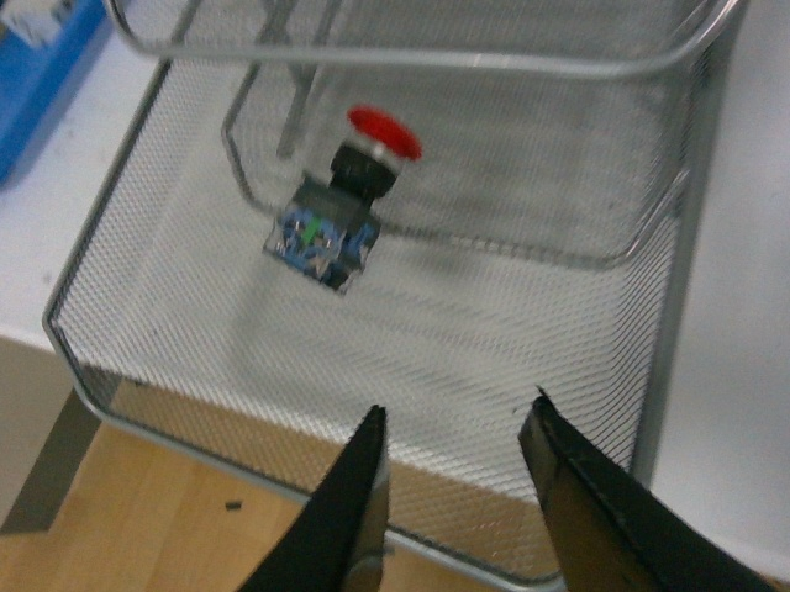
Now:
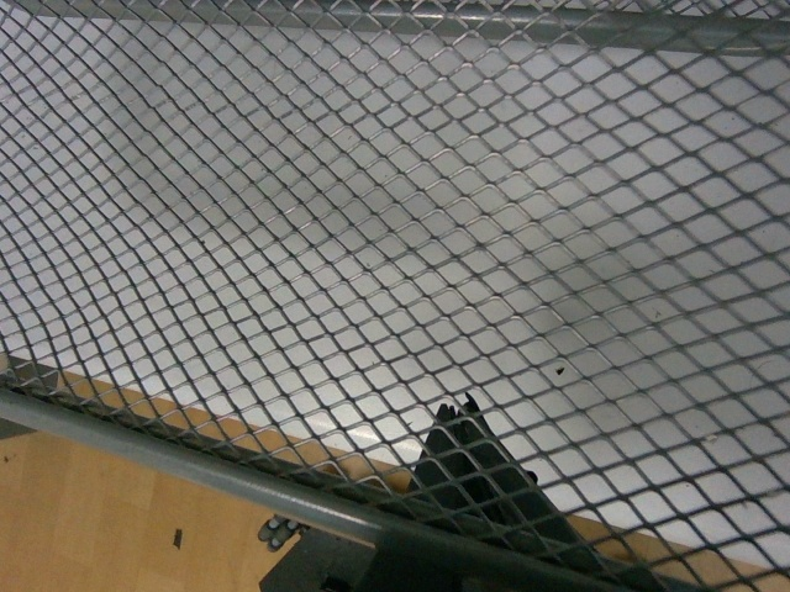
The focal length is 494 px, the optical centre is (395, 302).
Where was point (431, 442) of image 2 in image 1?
on the gripper
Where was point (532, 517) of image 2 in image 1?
on the gripper
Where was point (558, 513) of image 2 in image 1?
on the gripper
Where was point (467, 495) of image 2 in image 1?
on the gripper
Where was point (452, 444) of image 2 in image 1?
on the gripper
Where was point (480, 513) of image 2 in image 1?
on the gripper
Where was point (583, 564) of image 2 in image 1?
on the gripper
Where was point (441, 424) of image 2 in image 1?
on the gripper
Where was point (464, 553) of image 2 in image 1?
on the gripper
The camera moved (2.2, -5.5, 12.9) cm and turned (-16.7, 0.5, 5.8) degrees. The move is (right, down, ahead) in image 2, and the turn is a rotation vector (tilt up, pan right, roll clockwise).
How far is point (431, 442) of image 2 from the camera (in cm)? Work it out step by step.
In image 1: it moves with the camera, so can't triangulate
Depth: about 8.8 cm
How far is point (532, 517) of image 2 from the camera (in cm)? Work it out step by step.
In image 1: it moves with the camera, so can't triangulate
Depth: about 6.7 cm
